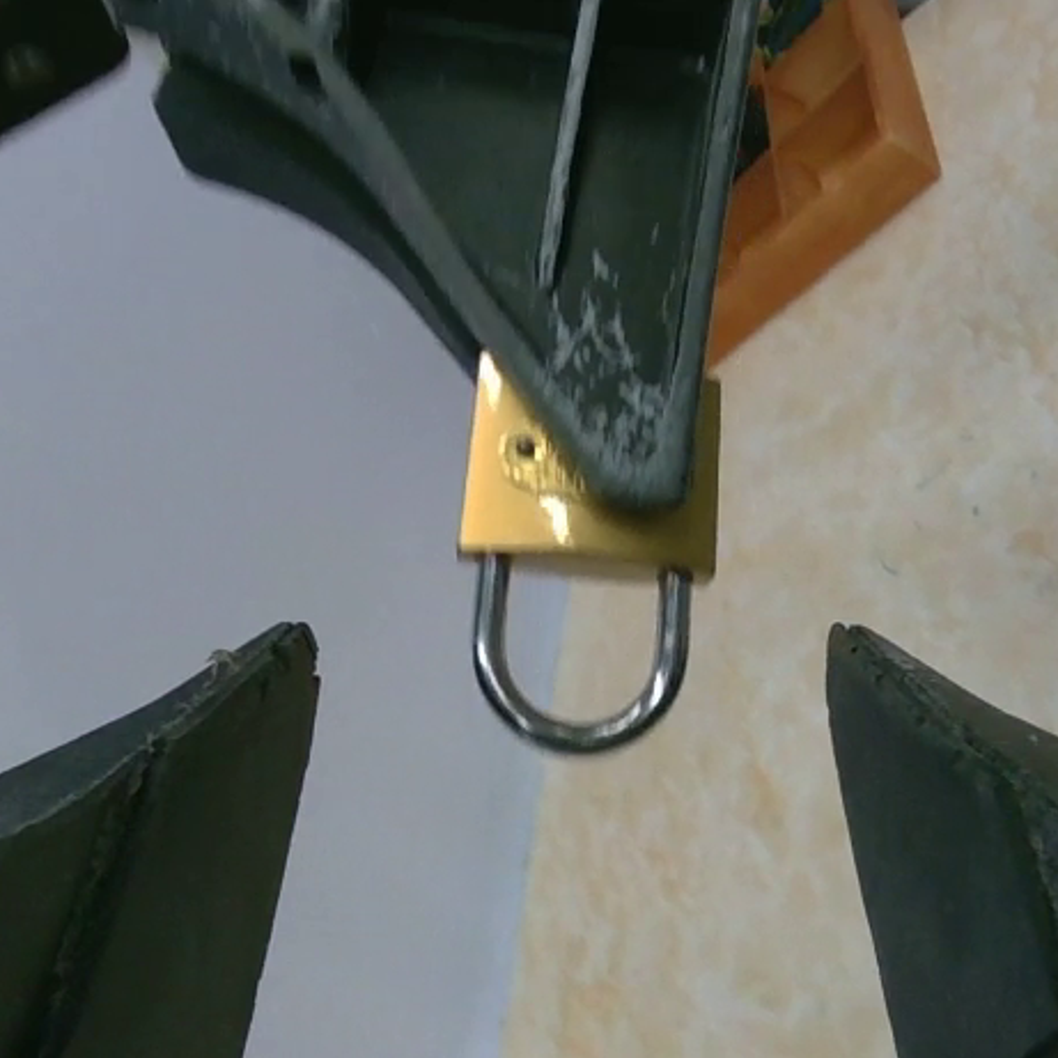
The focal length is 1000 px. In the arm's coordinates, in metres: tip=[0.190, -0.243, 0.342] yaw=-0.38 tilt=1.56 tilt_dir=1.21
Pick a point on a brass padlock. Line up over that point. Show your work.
Brass padlock: at (535, 524)
Where the gripper would land: (569, 654)
Offset right in the image ≈ 0.017 m, after correcting for the viewing angle (in raw pixels, the point is left of the landing spot)
Offset up in the image ≈ 0.007 m
Image right, in the arm's axes = (cos(yaw), sin(yaw)) = (cos(-0.38), sin(-0.38)) = (0.929, -0.371)
Image up, in the arm's axes = (-sin(yaw), cos(yaw)) = (0.371, 0.929)
Move = offset right × image right + offset up × image up = 0.017 × (0.929, -0.371) + 0.007 × (0.371, 0.929) = (0.018, 0.000) m
Goal = tip + move = (0.190, -0.243) + (0.018, 0.000) = (0.208, -0.243) m
Distance to move = √(0.018² + 0.000²) = 0.018 m
Lined up already (within 0.02 m)? 0.018 < 0.02, so yes
